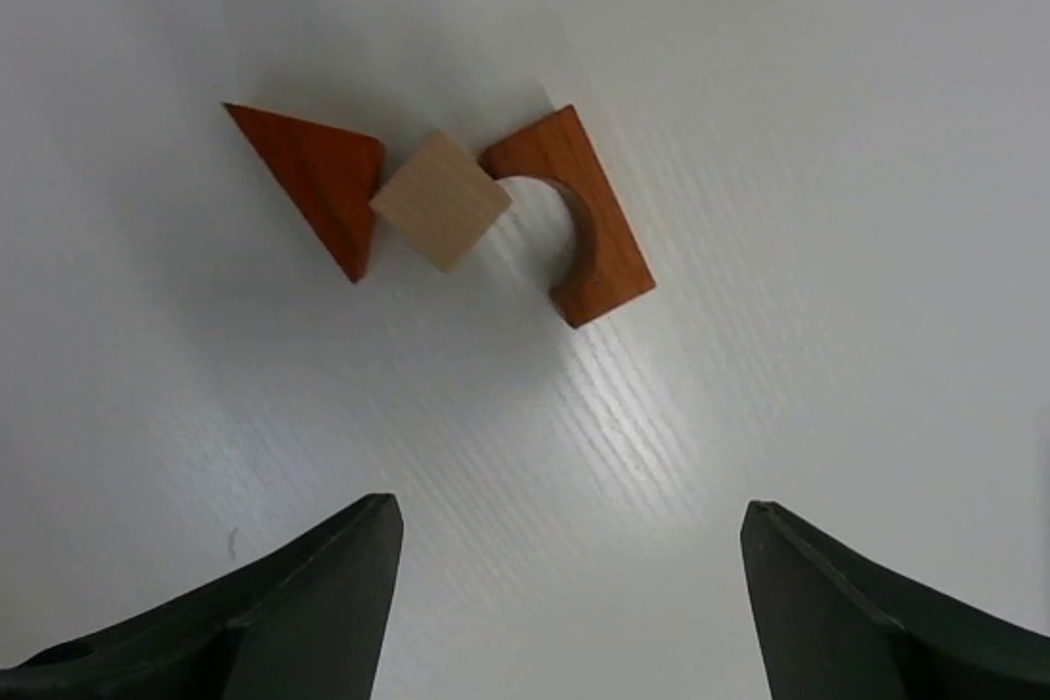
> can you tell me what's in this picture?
a few wooden blocks sit close together on a pale surface, with two dark gripper fingers reaching in from the bottom of the view.
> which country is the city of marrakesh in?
marrakesh is in morocco.
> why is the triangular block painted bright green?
it isn't green, the triangular block is a reddish-brown wood colour.
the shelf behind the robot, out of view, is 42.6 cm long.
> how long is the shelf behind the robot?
42.6 cm
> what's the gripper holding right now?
nothing, it's open and empty
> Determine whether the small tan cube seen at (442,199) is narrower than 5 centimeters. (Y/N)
Y.
